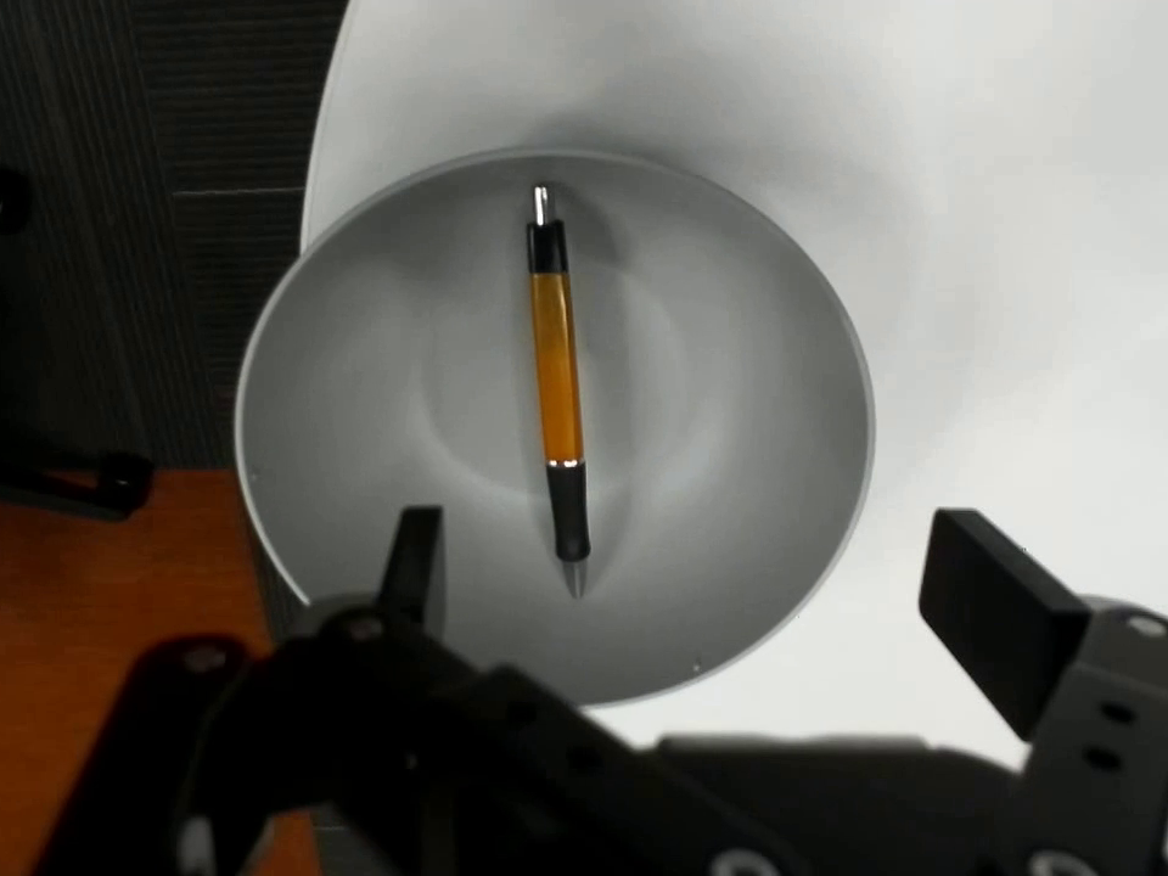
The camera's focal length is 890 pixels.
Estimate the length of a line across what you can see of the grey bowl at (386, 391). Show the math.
Real size ≈ 16.6 cm
Edge pixels: (268, 302), (853, 520)
Size in the image = √((853 - 268)² + (520 - 302)²) = 624 px
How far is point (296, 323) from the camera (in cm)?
23.6
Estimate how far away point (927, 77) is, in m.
0.25
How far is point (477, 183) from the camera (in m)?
0.23
